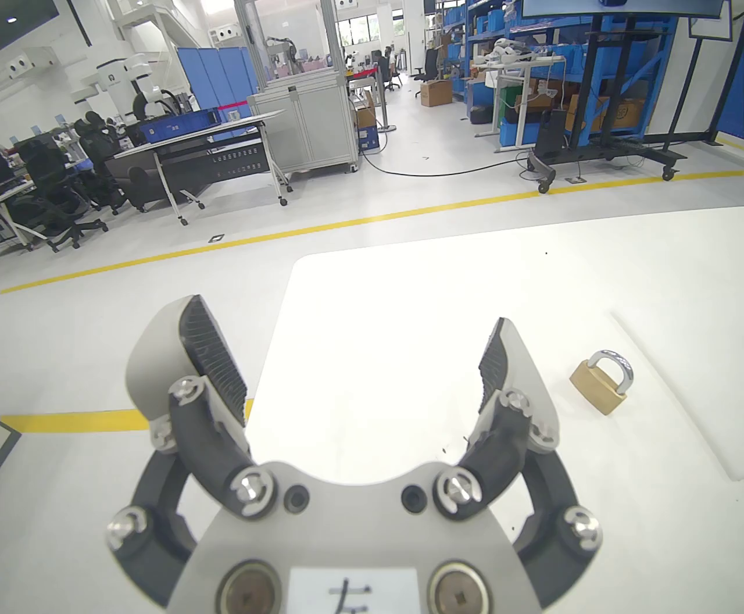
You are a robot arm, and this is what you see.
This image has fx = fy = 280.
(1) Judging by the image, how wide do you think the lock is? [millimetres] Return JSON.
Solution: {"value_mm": 52}
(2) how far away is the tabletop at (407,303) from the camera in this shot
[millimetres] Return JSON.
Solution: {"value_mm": 394}
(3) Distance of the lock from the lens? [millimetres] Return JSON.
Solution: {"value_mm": 245}
